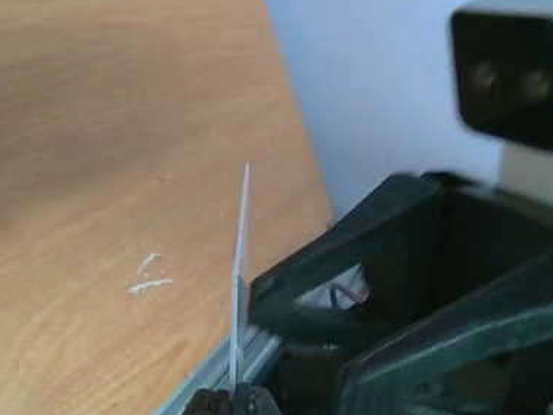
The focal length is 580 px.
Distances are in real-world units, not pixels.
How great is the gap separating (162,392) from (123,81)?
21.4cm

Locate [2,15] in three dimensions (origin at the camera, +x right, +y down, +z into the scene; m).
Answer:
(-0.156, -0.109, 0.315)

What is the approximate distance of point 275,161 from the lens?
1.972 feet

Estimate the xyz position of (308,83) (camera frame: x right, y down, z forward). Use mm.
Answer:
(38, -152, 718)

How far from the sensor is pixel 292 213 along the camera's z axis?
2.020 feet

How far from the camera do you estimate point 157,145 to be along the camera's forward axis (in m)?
0.422

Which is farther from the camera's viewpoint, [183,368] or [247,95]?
[247,95]

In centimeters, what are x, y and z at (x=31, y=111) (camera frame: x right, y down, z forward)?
(-14.0, -5.5, 31.9)

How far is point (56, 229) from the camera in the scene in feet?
1.039

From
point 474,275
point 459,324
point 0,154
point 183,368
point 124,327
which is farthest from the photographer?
point 183,368

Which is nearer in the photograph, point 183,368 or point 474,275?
point 474,275

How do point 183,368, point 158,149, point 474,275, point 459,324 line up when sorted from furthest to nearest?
point 158,149, point 183,368, point 474,275, point 459,324

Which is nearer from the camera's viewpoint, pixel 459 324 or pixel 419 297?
pixel 459 324

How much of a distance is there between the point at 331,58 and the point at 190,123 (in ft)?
0.950

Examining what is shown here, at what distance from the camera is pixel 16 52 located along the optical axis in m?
0.319

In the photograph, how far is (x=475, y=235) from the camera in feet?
0.625

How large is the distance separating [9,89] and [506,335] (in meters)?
0.279

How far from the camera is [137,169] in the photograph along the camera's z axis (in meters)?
0.396

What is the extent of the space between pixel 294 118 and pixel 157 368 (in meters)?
0.386

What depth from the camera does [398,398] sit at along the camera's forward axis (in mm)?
135

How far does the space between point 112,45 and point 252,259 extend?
218mm

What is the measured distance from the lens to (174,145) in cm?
44.2

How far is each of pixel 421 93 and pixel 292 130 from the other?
0.512ft
